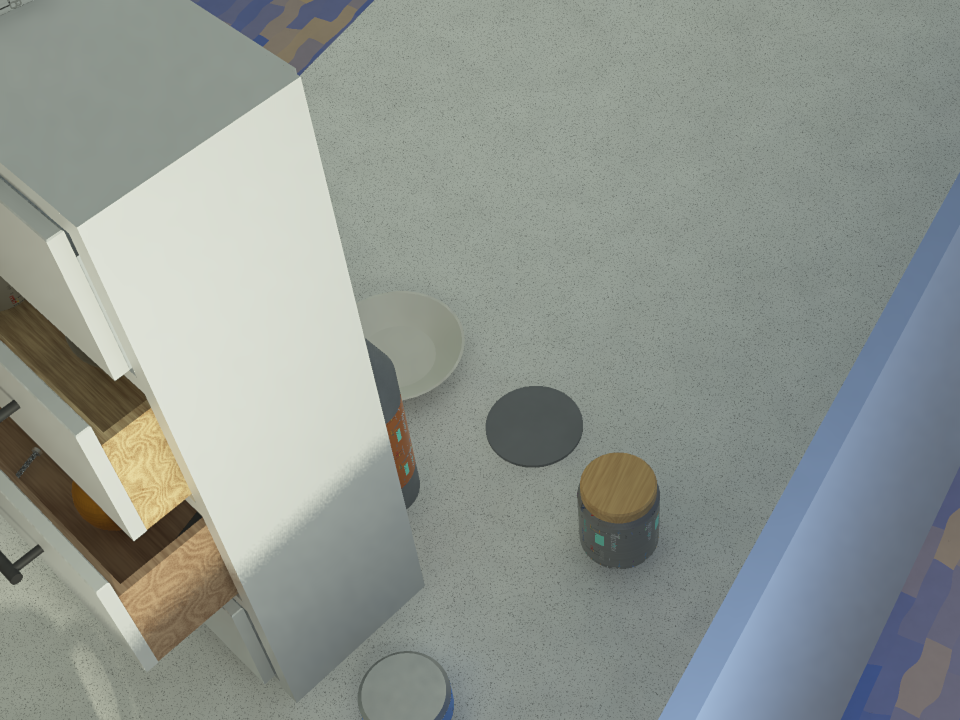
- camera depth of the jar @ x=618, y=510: 1.2 m
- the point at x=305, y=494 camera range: 1.1 m
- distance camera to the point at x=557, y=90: 1.7 m
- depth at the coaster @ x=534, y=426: 1.4 m
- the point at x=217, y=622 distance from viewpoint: 1.2 m
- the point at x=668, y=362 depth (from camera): 1.5 m
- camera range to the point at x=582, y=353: 1.5 m
